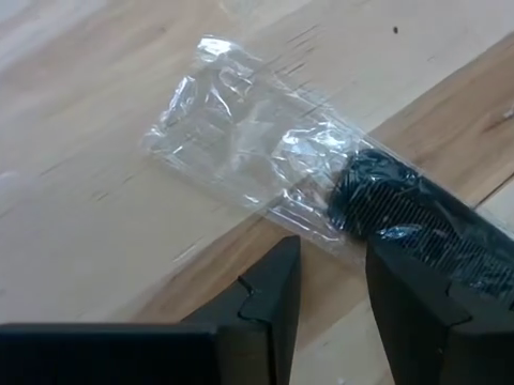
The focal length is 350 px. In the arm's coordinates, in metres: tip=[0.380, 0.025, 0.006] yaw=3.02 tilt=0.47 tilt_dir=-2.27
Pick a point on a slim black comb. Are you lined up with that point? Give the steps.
Slim black comb: at (426, 229)
Going straight down, the gripper lands at: (332, 255)
Error right in the image ≈ 0.026 m
Error up in the image ≈ 0.008 m
Image right, in the arm's axes = (cos(yaw), sin(yaw)) = (cos(3.02), sin(3.02)) = (-0.993, 0.121)
Image up, in the arm's axes = (-sin(yaw), cos(yaw)) = (-0.121, -0.993)
Move = error right · image right + error up · image up = 0.026 · (-0.993, 0.121) + 0.008 · (-0.121, -0.993) = (-0.027, -0.005) m
Goal = tip + move = (0.380, 0.025) + (-0.027, -0.005) = (0.353, 0.020) m
Length of the move = √((-0.027)² + (-0.005)²) = 0.027 m
Lined up (within 0.02 m)? 0.027 ≥ 0.02, so no
